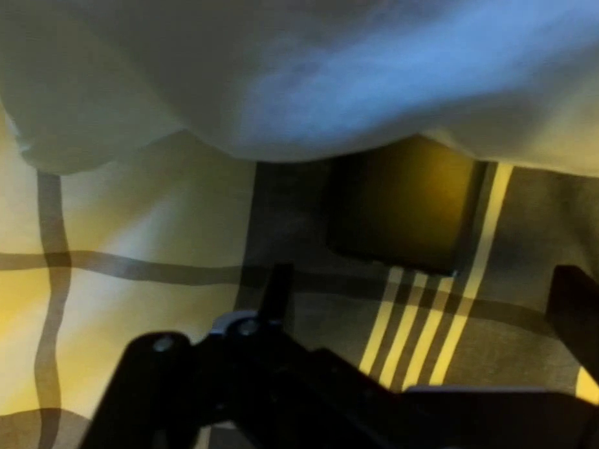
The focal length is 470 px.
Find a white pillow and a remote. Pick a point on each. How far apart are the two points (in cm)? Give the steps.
White pillow: at (300, 85), depth ≈ 9.7 cm
Remote: at (407, 207), depth ≈ 16.3 cm
Difference in the image plane ≈ 3.9 cm
Depth difference = 16.3 - 9.7 = 6.6 cm
Total distance = √(difference in the image plane² + depth difference²) = √(3.9² + 6.6²) = 7.7 cm
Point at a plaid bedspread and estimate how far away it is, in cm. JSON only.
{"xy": [138, 310], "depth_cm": 20.1}
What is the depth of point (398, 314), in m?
0.20
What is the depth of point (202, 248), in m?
0.19
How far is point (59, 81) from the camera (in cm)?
11.0
